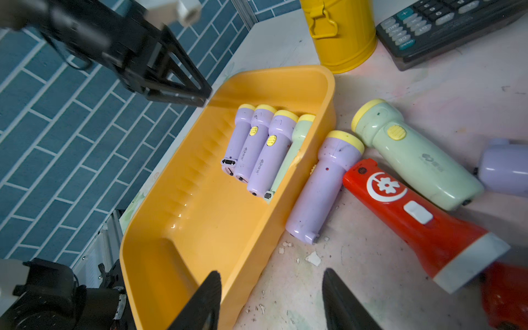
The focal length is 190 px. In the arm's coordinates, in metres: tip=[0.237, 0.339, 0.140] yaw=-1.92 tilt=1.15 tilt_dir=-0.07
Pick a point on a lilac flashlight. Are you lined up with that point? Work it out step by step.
Lilac flashlight: pixel (341, 149)
Going straight down, the gripper lands at: (334, 294)
Error right in the image ≈ 0.044 m
Error up in the image ≈ 0.121 m
Image right, in the arm's axes = (cos(yaw), sin(yaw)) = (cos(-1.92), sin(-1.92)) = (-0.342, -0.940)
Image up, in the arm's axes = (-sin(yaw), cos(yaw)) = (0.940, -0.342)
Move = error right · image right + error up · image up = 0.044 · (-0.342, -0.940) + 0.121 · (0.940, -0.342) = (0.099, -0.083) m
Target = tip + move = (0.237, 0.339) + (0.099, -0.083) = (0.336, 0.256) m
Length of the move = √(0.099² + (-0.083)²) = 0.129 m
Lined up (within 0.02 m)? 0.129 ≥ 0.02, so no
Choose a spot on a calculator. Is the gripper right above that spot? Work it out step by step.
Calculator: pixel (435, 25)
Going straight down, the gripper lands at: (334, 294)
Error right in the image ≈ 0.185 m
Error up in the image ≈ 0.262 m
Image right, in the arm's axes = (cos(yaw), sin(yaw)) = (cos(-1.92), sin(-1.92)) = (-0.342, -0.940)
Image up, in the arm's axes = (-sin(yaw), cos(yaw)) = (0.940, -0.342)
Move = error right · image right + error up · image up = 0.185 · (-0.342, -0.940) + 0.262 · (0.940, -0.342) = (0.183, -0.264) m
Target = tip + move = (0.237, 0.339) + (0.183, -0.264) = (0.420, 0.075) m
Length of the move = √(0.183² + (-0.264)²) = 0.321 m
Lined up (within 0.02 m)? 0.321 ≥ 0.02, so no
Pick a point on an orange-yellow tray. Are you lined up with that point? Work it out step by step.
Orange-yellow tray: pixel (202, 227)
Going straight down, the gripper lands at: (334, 294)
Error right in the image ≈ -0.202 m
Error up in the image ≈ 0.093 m
Image right, in the arm's axes = (cos(yaw), sin(yaw)) = (cos(-1.92), sin(-1.92)) = (-0.342, -0.940)
Image up, in the arm's axes = (-sin(yaw), cos(yaw)) = (0.940, -0.342)
Move = error right · image right + error up · image up = -0.202 · (-0.342, -0.940) + 0.093 · (0.940, -0.342) = (0.157, 0.158) m
Target = tip + move = (0.237, 0.339) + (0.157, 0.158) = (0.394, 0.497) m
Length of the move = √(0.157² + 0.158²) = 0.223 m
Lined up (within 0.02 m)? 0.223 ≥ 0.02, so no
